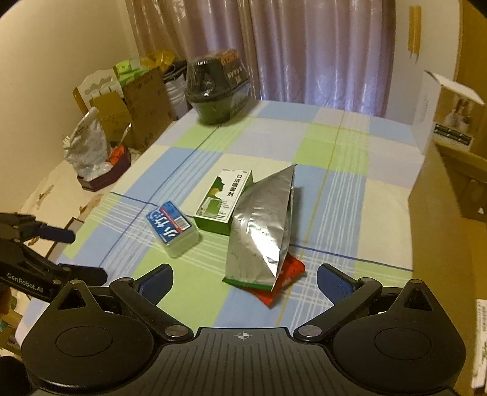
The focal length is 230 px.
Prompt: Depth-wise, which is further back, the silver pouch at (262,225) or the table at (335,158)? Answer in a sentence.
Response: The table is the more distant one.

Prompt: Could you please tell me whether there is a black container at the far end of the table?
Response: Yes, there is a black container at the far end of the table.

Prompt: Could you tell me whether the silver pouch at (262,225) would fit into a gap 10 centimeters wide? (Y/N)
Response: Y.

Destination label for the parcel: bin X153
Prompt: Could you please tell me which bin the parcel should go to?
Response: The parcel should go to bin X153.

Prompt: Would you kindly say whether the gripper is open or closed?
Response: The gripper is open.

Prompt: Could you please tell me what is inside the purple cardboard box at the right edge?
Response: The box is brown, not purple.

